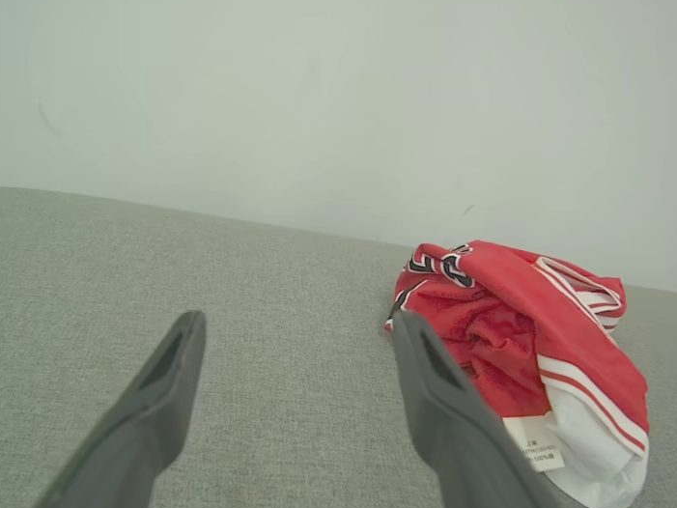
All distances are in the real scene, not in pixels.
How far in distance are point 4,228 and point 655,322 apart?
0.596 meters

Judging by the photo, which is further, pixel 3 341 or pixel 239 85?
pixel 239 85

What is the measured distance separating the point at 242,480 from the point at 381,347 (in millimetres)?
136

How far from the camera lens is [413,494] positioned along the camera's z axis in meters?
0.233

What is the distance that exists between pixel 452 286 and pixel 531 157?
1.356 feet

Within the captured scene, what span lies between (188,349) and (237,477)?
6.08 inches

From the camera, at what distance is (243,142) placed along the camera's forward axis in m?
0.585

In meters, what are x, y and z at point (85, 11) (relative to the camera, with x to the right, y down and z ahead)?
(-0.275, -0.265, 0.493)

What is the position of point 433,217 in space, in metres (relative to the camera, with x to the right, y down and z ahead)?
(0.130, -0.050, 0.677)

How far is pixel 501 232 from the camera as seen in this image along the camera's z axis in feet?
2.309

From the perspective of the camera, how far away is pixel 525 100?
61.5cm

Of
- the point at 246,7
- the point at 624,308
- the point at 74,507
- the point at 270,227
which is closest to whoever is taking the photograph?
the point at 74,507

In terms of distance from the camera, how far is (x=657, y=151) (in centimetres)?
67.7

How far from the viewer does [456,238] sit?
0.697m

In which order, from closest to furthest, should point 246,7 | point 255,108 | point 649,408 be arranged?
point 649,408, point 246,7, point 255,108

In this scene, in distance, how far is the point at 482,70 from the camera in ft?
1.934

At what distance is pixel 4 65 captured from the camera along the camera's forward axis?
50.3cm

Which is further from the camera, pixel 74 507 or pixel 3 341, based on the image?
pixel 3 341

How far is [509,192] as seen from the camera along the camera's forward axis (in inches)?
26.55

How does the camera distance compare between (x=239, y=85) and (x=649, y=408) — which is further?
(x=239, y=85)

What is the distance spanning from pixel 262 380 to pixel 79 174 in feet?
1.485

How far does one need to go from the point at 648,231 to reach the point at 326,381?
66.3 cm

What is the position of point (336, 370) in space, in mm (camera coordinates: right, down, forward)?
(-2, 72, 289)
